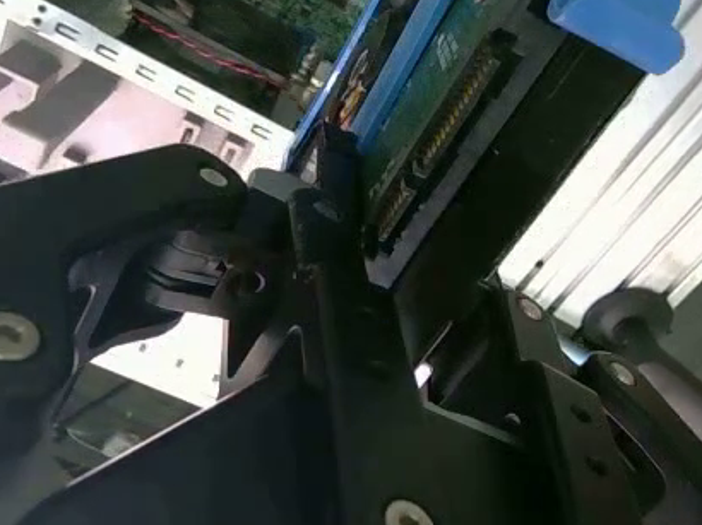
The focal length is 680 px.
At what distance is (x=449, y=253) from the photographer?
0.399 feet

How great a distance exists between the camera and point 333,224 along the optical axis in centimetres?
11.0

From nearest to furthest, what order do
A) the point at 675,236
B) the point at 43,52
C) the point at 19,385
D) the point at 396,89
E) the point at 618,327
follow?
the point at 19,385 < the point at 396,89 < the point at 43,52 < the point at 675,236 < the point at 618,327

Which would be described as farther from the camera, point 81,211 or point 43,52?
point 43,52

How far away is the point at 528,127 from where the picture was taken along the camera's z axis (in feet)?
0.356

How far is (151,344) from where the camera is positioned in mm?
685

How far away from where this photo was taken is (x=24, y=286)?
0.242 ft

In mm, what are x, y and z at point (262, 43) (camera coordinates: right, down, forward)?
(-52, -129, 393)

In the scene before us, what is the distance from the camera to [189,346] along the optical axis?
26.93 inches

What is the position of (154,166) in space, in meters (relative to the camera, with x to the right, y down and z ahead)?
(-0.030, -0.015, 0.104)

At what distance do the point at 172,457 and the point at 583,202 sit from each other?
55.7 cm

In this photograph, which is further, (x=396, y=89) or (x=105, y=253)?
(x=396, y=89)

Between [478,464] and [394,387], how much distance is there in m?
0.014

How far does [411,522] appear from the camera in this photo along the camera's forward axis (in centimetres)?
6.6

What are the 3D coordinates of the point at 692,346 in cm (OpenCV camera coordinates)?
(88.5, 21.7, 176.4)

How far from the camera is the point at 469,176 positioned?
0.114 metres

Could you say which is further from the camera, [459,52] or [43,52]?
[43,52]

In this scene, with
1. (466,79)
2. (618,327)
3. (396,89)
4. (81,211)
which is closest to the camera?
(81,211)

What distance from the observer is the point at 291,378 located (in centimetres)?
8.4

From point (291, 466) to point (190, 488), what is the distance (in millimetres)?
12

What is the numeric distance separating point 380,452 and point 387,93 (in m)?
0.090

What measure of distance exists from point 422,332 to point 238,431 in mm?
59

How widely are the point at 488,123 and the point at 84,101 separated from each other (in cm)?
42.8
